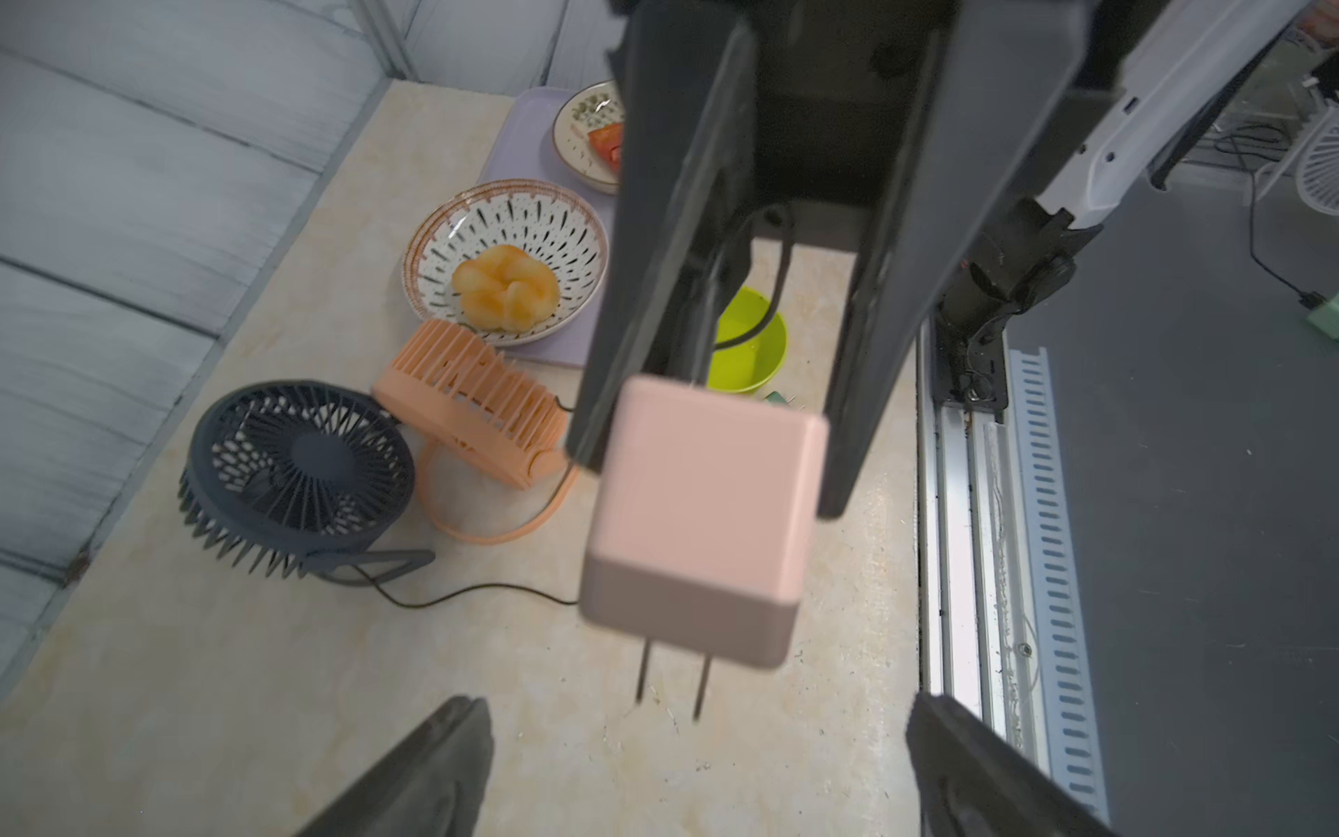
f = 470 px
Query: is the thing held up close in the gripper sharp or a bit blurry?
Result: a bit blurry
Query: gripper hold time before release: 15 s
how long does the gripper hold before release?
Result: 15 s
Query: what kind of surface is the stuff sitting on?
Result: cream, marble-look tabletop
Query: Do you know how wide the peach fan seen at x=471, y=397 is? (Unit: metres) Tell me briefly.
Result: That'd be about 0.17 metres.
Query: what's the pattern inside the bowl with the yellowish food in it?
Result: It has short dark dashes radiating out over a white inside.
